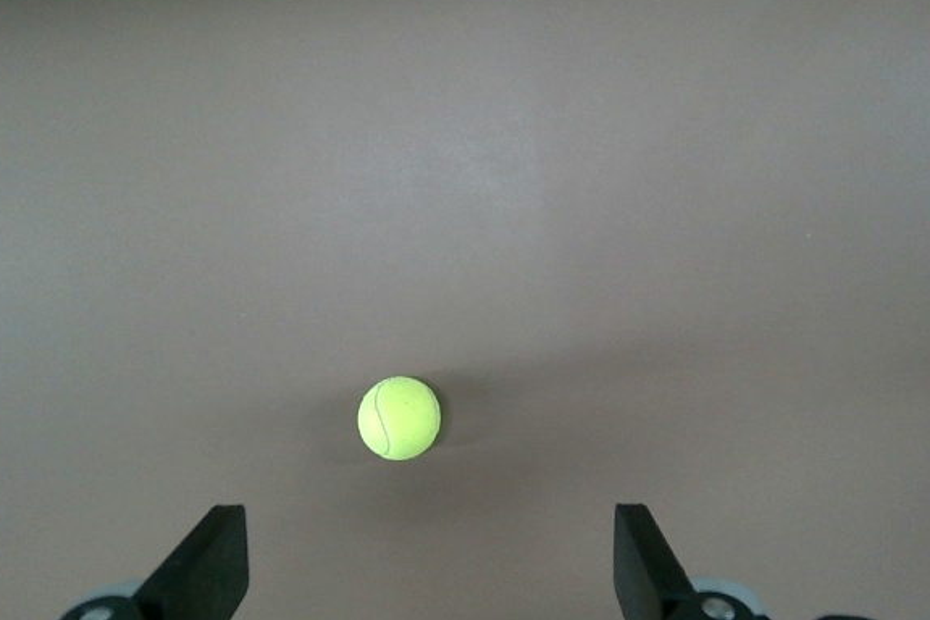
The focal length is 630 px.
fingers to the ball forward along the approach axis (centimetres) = 31.6
